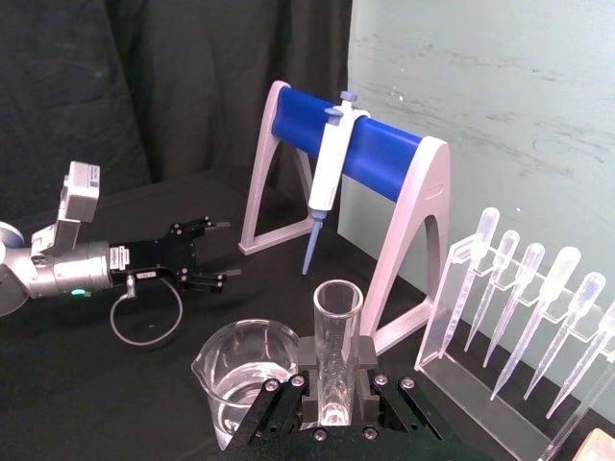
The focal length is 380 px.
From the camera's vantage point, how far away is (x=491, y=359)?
0.478 m

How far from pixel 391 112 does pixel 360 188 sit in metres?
0.238

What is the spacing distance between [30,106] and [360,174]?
0.605 metres

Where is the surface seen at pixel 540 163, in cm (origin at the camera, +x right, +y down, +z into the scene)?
(40.9, -11.8, 65.6)

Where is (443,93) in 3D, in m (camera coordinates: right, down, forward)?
(0.274, -0.276, 0.754)

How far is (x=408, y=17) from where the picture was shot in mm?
758

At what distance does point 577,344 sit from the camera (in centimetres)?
71.7

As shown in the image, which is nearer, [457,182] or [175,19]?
[175,19]

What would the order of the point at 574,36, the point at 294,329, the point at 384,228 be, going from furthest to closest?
the point at 384,228 → the point at 574,36 → the point at 294,329

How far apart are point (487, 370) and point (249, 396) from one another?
0.960 feet

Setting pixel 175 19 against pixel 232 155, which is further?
pixel 232 155

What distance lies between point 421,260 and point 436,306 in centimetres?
57.4

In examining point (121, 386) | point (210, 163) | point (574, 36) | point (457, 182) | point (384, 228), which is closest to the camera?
point (121, 386)

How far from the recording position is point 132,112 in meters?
0.748

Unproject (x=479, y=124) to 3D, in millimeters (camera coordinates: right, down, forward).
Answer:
(330, -204, 717)

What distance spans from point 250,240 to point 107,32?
448 mm

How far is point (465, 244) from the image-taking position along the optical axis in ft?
1.217

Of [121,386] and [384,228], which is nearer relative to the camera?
[121,386]

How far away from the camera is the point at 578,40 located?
56.0 cm

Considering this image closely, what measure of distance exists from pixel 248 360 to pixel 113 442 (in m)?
0.158

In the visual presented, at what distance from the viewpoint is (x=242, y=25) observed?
0.773 metres

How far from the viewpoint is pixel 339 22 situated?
0.809m

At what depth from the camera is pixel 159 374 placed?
0.449 meters
